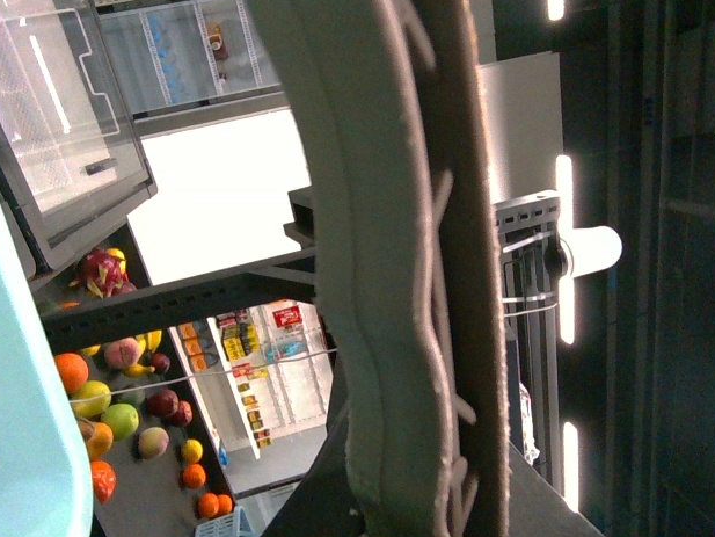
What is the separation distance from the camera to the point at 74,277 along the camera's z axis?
1.118 meters

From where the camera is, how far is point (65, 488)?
208 millimetres

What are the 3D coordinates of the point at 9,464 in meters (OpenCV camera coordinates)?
(-0.159, 0.089, 0.209)

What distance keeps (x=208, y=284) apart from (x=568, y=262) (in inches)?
22.72

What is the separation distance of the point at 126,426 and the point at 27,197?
59.9cm

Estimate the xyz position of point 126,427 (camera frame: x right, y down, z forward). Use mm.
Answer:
(-538, 371, 1069)

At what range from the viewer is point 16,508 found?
199 mm

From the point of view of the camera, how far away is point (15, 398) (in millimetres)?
202

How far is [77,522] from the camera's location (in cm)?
19.9

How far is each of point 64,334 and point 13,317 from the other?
1.735 ft

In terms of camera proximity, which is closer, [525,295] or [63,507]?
[63,507]

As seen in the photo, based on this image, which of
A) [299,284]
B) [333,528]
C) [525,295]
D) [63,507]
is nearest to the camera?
[333,528]

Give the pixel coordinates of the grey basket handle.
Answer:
(384, 282)

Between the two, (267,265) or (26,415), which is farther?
(267,265)

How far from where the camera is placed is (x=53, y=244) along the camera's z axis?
0.752 metres

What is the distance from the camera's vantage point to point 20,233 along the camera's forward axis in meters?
0.657

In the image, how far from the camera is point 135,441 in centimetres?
122.7

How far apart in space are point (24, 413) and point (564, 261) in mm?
755
